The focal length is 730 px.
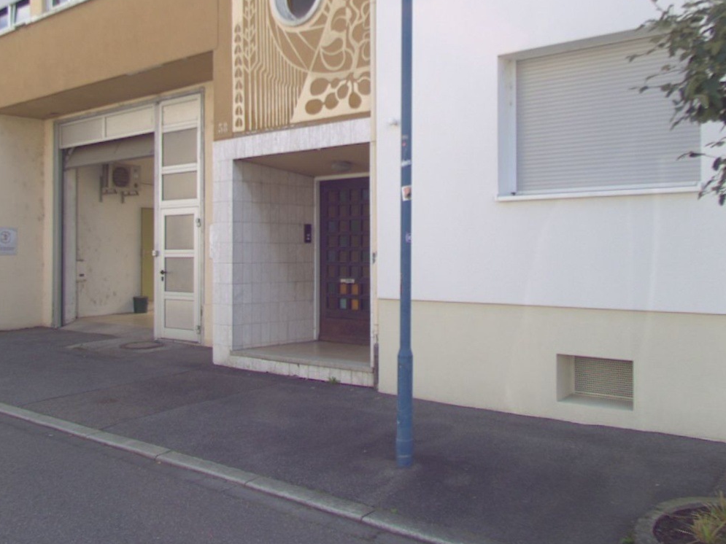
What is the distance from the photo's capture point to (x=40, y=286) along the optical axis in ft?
45.6

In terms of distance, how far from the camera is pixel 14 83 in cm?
1229

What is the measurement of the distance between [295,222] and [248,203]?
836mm

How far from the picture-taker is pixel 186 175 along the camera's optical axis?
1126 centimetres

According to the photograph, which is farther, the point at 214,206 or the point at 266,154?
the point at 214,206

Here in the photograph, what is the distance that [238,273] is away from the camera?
8.98 meters

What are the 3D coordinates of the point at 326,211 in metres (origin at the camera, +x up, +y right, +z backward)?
(0.81, -0.50, -9.89)

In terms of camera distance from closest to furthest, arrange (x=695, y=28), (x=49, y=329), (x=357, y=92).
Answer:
(x=695, y=28)
(x=357, y=92)
(x=49, y=329)

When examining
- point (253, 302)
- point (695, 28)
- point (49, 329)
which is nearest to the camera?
point (695, 28)

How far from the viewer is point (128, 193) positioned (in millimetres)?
15313

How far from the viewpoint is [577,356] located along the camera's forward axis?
256 inches

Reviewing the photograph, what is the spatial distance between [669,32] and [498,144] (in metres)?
2.63

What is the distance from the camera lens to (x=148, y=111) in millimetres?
11812

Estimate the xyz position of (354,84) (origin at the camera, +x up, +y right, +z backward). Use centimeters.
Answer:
(196, -10, -776)

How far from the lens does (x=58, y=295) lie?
1366 centimetres

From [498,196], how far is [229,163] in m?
3.78

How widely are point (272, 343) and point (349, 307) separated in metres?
1.13

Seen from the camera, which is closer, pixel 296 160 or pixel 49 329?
pixel 296 160

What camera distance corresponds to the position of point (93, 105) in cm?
1243

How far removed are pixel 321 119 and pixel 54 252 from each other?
7937 mm

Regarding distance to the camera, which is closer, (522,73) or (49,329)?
(522,73)

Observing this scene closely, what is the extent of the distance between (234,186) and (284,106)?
1201 mm

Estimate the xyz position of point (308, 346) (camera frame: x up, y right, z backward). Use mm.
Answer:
(-953, -732, -9684)
